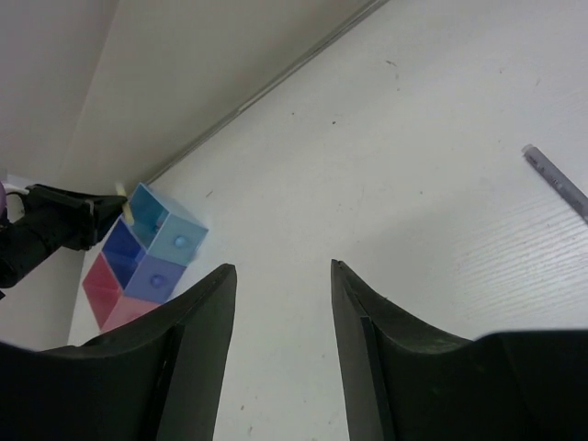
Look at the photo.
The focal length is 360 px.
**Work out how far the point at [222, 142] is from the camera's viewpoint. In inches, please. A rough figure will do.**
27

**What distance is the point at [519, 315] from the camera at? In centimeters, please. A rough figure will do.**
29

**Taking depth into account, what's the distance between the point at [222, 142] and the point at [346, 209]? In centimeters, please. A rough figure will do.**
34

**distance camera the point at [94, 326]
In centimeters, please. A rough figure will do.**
74

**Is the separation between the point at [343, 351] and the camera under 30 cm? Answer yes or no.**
yes

